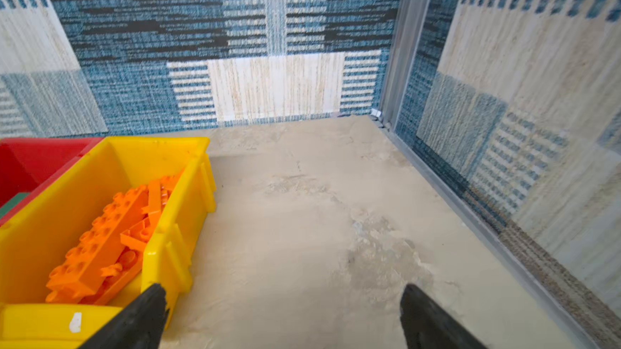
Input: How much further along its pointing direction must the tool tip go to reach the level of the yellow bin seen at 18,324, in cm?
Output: 3.7 centimetres.
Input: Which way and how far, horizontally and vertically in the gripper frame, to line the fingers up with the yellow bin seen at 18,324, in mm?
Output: Left by 173 millimetres, then down by 70 millimetres.
